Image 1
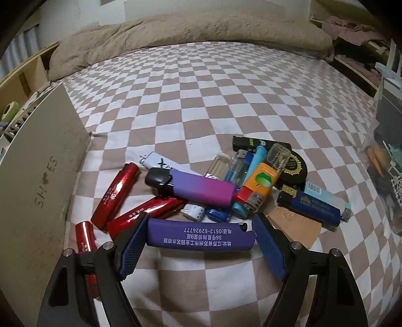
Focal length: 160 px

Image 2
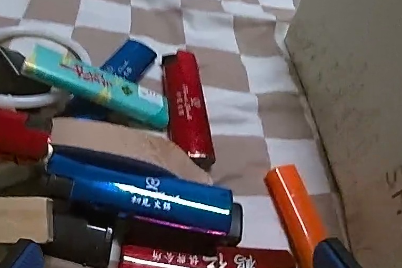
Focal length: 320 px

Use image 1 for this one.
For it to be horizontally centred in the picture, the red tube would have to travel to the right.
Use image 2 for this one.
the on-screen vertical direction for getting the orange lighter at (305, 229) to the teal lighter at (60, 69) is up
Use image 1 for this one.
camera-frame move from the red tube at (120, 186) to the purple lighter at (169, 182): 0.057 meters to the right, 0.006 meters up and 0.010 meters back
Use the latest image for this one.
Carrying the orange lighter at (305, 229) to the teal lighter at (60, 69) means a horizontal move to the left in the frame.
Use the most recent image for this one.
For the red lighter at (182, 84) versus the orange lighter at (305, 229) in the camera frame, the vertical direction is up.
